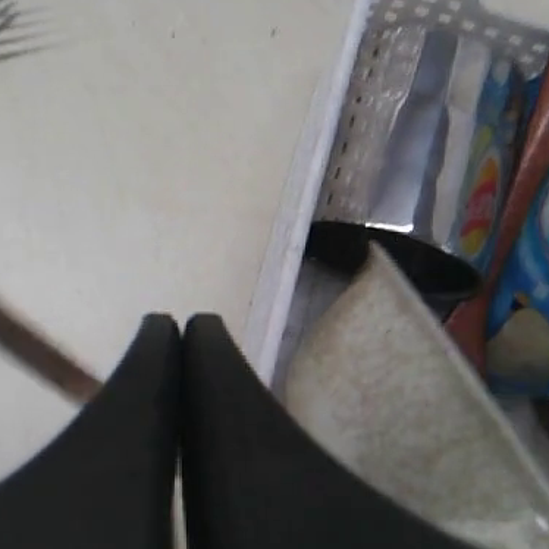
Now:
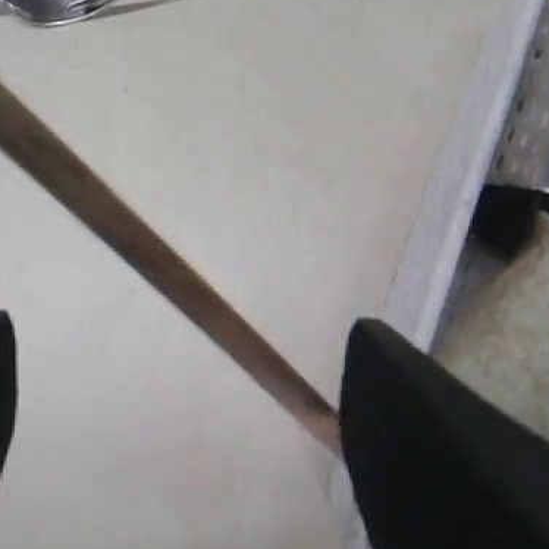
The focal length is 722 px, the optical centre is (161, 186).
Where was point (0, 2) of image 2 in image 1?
out of view
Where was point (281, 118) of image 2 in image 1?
[140, 161]
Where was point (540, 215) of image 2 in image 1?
[369, 243]
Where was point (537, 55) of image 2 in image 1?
[358, 99]
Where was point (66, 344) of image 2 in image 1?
out of view
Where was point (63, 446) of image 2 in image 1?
out of view
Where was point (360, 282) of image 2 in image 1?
[222, 314]
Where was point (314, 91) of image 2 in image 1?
[170, 134]
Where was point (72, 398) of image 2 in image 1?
out of view
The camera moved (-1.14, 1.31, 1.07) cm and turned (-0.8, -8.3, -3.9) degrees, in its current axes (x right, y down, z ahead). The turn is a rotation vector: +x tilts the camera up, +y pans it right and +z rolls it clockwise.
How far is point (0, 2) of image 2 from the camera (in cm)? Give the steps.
Match in image 1: out of view, so can't triangulate
Depth by eye ≈ 29.2 cm
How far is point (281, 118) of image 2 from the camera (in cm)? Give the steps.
Match in image 1: (140, 161)
Lens distortion: small
With the camera's turn undone = (140, 161) rotated by (0.8, 8.3, 3.9) degrees = (247, 153)
Parallax in y = 153 - 118 = 35 px
Pixels from centre = 153 - 186 = -33 px
Depth = (focal length * move down - pixels from centre * move ahead) / parallax = (722 * 1.31 - (-33) * 1.07) / 35 = (945.82 - (-35.31)) / 35 = 981.13 / 35 = 28.0 cm
